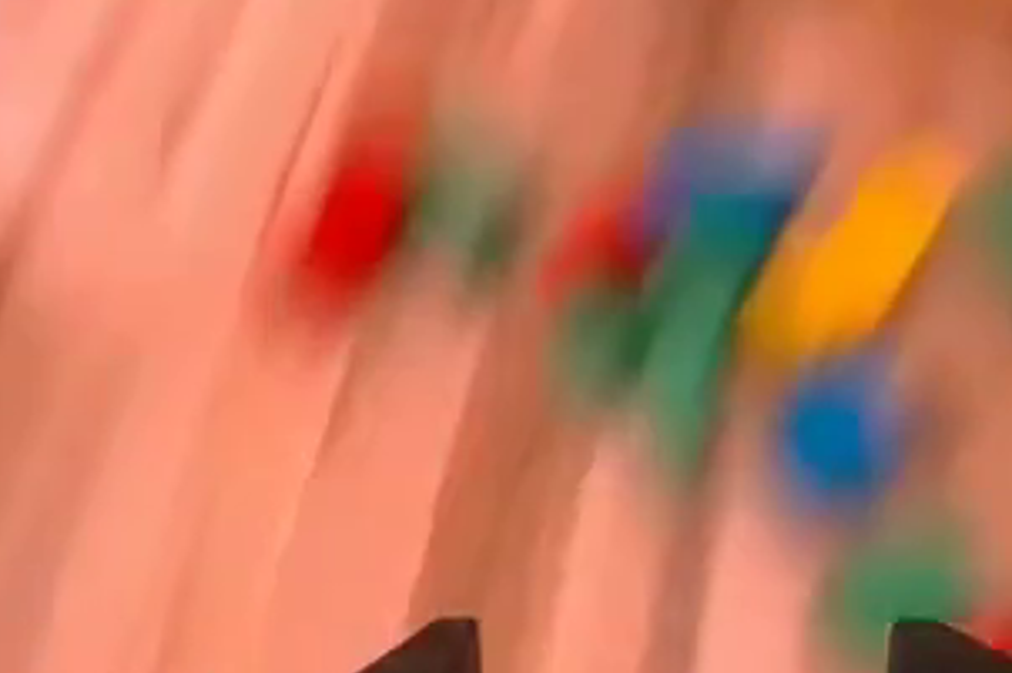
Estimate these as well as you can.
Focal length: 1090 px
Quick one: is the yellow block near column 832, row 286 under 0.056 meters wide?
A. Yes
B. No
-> A.
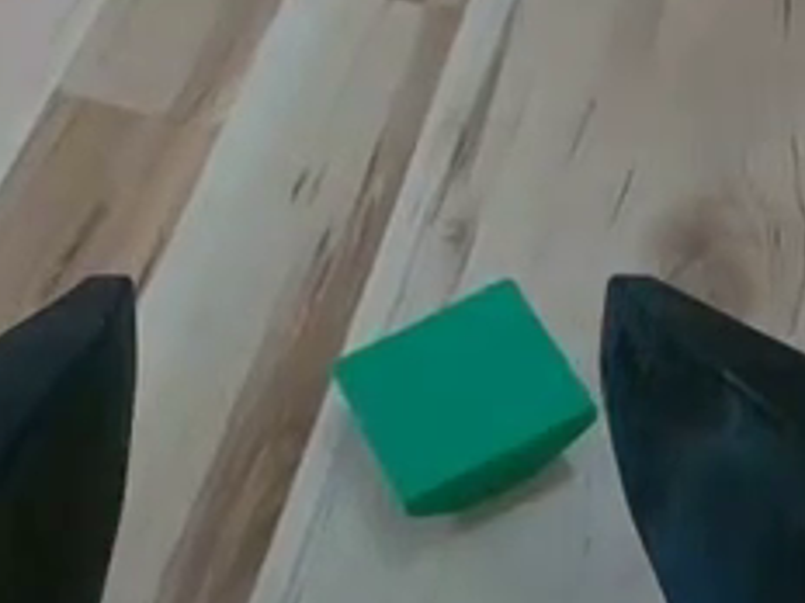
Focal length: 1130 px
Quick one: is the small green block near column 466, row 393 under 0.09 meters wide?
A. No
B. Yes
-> B.
